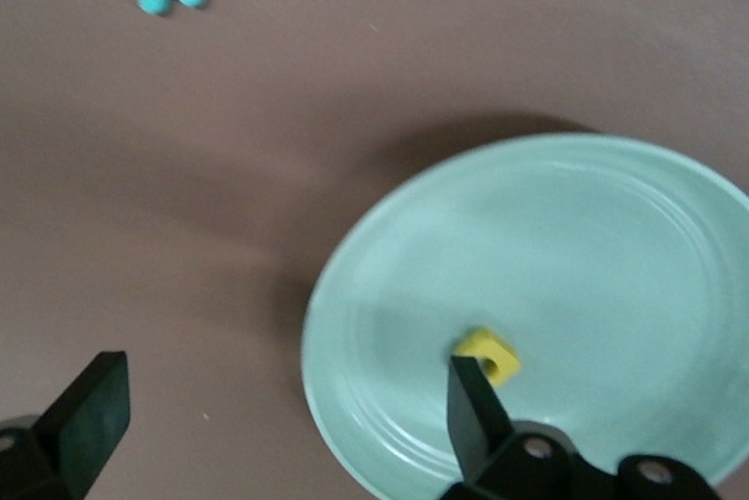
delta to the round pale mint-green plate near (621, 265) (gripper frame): Right 13.5cm / up 1.2cm / forward 6.6cm.
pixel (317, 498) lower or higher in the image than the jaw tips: Lower.
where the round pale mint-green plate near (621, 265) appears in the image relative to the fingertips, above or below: Above.
